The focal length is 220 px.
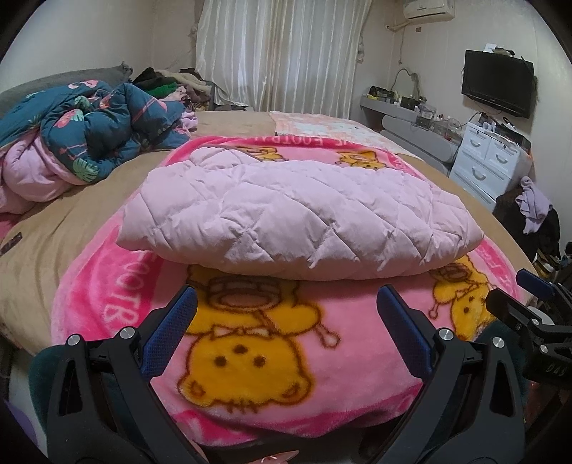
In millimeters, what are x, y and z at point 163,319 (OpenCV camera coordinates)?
(-52, 39, 77)

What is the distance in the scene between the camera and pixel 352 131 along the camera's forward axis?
129.0cm

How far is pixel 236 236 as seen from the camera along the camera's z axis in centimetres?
23.4

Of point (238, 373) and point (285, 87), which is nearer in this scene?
point (238, 373)

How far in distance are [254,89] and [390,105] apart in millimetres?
1675

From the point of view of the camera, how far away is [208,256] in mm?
231

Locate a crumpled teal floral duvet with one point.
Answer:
[89,136]

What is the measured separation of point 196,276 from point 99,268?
18.5 centimetres

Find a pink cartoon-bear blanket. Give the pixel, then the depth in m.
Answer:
(268, 357), 0.214 m

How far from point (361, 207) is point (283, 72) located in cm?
281.2

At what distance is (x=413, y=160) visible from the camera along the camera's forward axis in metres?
0.937

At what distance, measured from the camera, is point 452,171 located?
4.442 feet

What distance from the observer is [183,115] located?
95.9cm

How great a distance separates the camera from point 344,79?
242.3cm

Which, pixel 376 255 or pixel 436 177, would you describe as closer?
pixel 376 255

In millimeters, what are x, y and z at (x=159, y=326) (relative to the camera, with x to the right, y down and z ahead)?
(-52, 41, 73)

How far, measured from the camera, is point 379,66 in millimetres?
2338

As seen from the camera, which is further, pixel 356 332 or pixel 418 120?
pixel 418 120

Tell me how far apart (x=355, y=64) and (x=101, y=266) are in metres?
3.278

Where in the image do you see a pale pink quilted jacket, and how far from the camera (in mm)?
(297, 218), 252 mm
